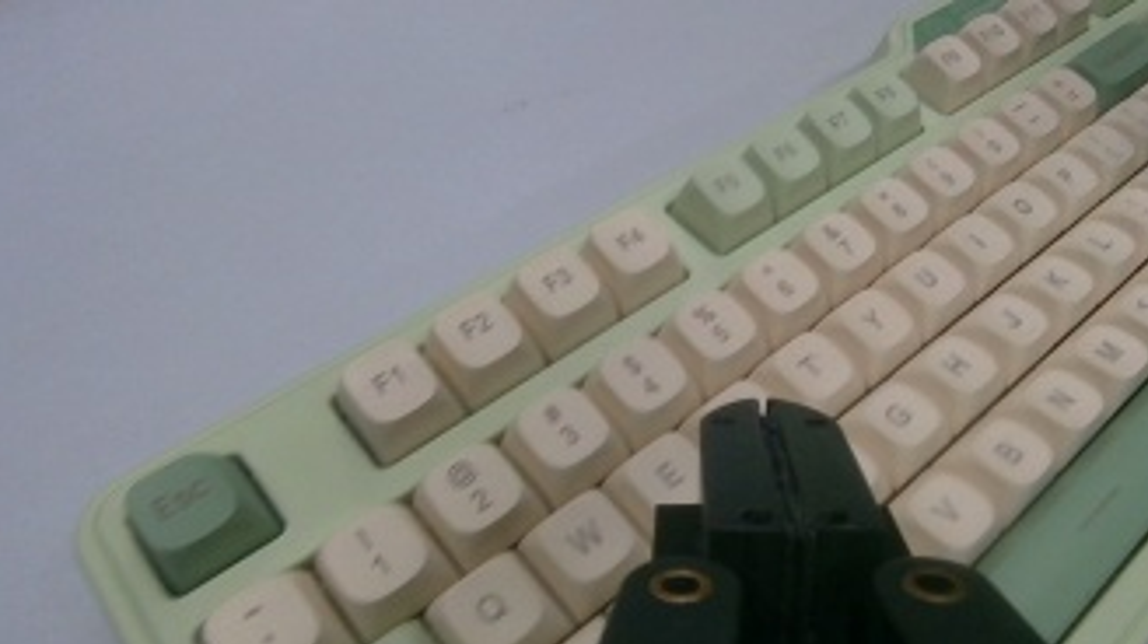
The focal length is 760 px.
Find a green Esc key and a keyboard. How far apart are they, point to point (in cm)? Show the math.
Green Esc key: at (201, 516), depth ≈ 12.2 cm
Keyboard: at (1013, 253), depth ≈ 17.6 cm
Difference across the image ≈ 16.4 cm
Depth difference = 17.6 − 12.2 = 5.4 cm
Straight-line distance = √(difference across the image² + depth difference²) = √(16.4² + 5.4²) = 17.3 cm
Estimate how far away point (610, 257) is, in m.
0.158
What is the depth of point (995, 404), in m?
0.158
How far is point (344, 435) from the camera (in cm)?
14.2
